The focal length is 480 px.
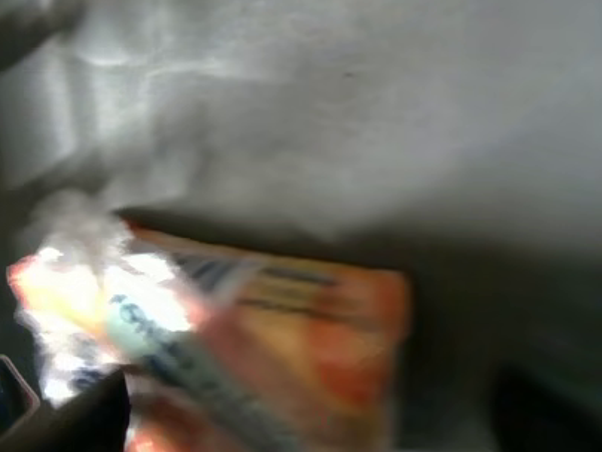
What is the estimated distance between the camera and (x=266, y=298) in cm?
8.1

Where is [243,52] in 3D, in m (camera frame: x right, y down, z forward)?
(-0.010, -0.031, 0.087)

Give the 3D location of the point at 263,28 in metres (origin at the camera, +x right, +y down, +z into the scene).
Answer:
(-0.006, -0.035, 0.084)

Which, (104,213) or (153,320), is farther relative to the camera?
(104,213)

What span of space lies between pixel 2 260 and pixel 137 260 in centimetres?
5.3

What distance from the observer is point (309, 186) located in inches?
3.63

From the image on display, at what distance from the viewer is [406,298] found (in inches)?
3.32

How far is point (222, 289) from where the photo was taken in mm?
83

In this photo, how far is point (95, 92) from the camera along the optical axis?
0.334 ft

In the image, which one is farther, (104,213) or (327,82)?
(104,213)

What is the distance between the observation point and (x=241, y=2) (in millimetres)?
84

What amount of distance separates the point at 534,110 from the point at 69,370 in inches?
3.96

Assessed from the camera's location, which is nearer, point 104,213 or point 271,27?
point 271,27

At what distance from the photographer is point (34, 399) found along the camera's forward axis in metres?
0.13

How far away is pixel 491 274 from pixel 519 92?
3.2cm

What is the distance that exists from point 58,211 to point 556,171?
108 millimetres

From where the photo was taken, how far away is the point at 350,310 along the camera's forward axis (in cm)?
7.9

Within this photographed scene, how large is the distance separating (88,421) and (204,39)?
0.227 ft

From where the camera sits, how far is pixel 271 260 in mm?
92

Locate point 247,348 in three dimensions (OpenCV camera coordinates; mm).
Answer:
(-9, 20, 78)

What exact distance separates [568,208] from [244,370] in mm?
59
